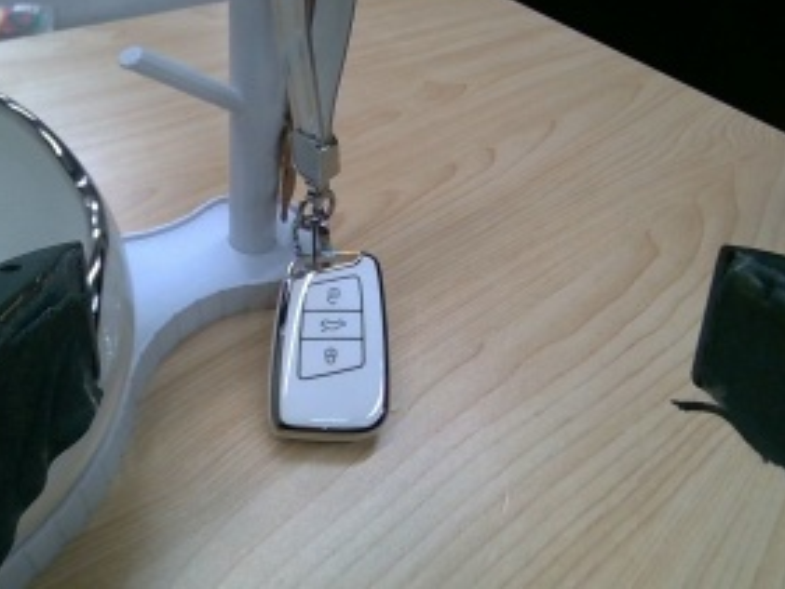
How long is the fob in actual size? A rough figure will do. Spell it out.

six centimetres

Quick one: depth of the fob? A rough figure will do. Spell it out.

twenty centimetres

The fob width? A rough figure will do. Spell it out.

four centimetres

